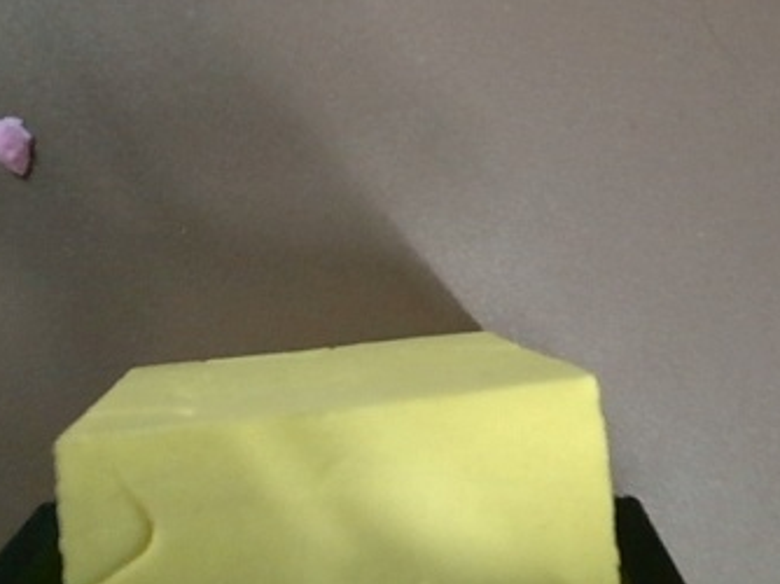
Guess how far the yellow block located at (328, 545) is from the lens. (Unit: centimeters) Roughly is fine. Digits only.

10

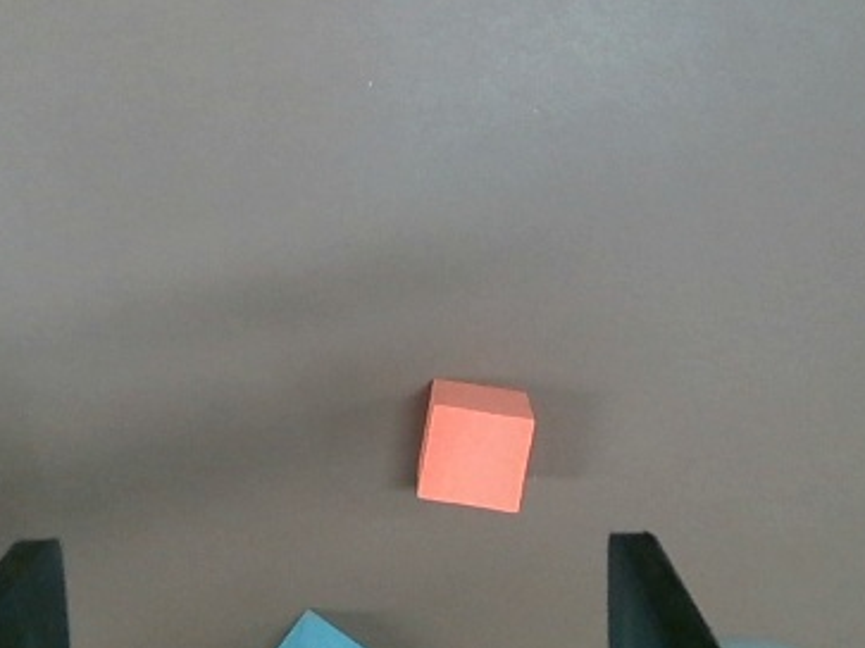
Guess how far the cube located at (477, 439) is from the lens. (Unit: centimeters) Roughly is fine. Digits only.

55

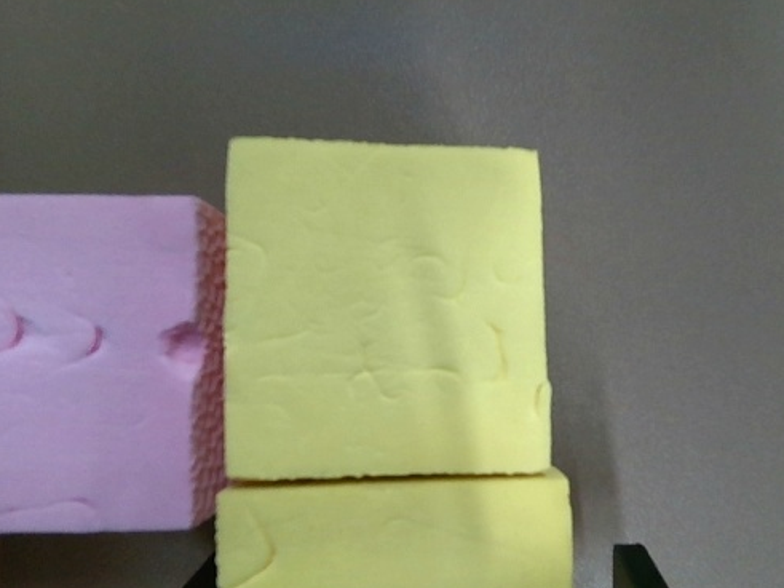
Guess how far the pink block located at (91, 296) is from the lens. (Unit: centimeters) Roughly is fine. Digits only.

11

